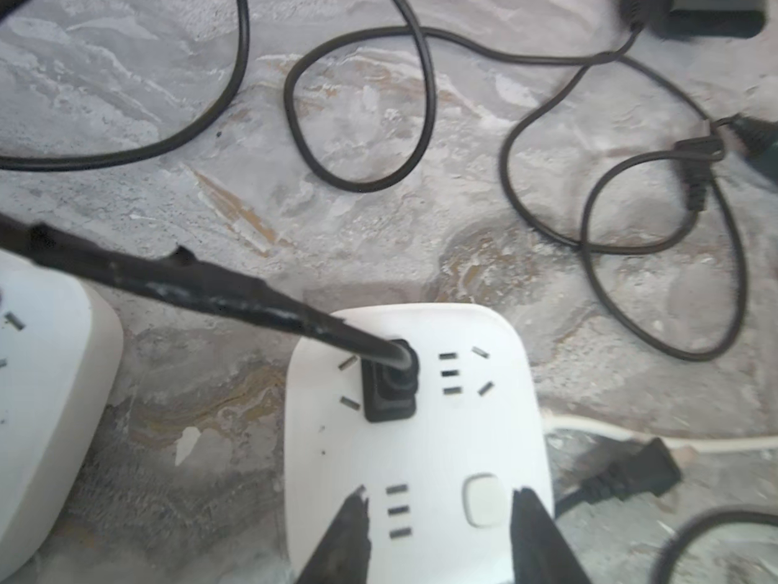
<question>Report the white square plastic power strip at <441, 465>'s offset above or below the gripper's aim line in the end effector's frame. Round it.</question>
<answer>0.04 meters down</answer>
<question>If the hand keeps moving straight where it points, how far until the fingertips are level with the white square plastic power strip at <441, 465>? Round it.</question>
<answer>0.04 meters</answer>
